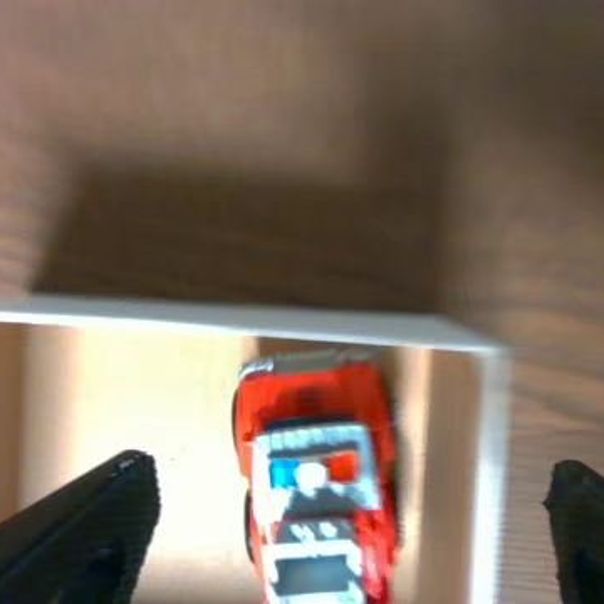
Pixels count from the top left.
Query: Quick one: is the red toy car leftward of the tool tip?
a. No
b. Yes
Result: b.
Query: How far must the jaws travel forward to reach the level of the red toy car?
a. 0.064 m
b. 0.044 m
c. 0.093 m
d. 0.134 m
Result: c.
